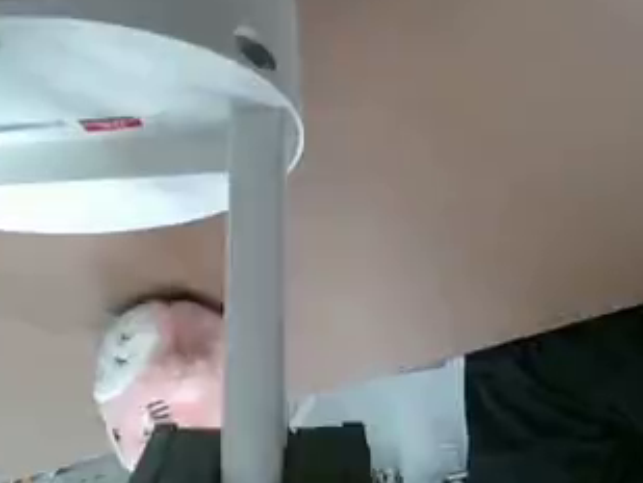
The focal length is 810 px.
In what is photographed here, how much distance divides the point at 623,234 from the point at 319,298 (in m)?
0.170

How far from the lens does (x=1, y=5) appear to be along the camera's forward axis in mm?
130

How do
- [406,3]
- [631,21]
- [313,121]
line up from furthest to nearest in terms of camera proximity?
1. [313,121]
2. [631,21]
3. [406,3]

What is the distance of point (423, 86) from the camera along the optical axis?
0.931ft

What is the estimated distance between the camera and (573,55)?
277 millimetres

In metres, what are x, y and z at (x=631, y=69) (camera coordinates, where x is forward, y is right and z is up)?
(0.290, 0.112, 0.062)

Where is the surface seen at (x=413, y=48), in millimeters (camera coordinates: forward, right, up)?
(264, 30, 64)

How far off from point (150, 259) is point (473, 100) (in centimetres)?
17.8

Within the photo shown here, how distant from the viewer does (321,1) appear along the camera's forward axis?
9.35 inches

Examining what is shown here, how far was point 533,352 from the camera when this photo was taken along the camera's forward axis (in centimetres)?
67.7

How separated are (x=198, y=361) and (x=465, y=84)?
199 millimetres

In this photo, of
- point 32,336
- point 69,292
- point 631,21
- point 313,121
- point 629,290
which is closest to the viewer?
point 631,21

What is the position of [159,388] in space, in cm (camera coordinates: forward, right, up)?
(40.0, -8.0, -7.2)

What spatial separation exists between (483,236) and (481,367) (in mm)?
343

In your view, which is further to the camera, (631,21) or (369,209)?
(369,209)

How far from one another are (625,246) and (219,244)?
22.5cm

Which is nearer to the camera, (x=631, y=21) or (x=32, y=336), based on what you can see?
(x=631, y=21)

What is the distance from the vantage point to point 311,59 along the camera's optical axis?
0.861 ft

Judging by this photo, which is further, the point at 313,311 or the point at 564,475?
the point at 564,475

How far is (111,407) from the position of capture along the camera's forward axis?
0.417 m

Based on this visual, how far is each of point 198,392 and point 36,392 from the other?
22.2cm

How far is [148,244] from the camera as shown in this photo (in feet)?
1.232

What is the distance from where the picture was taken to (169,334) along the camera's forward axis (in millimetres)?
410
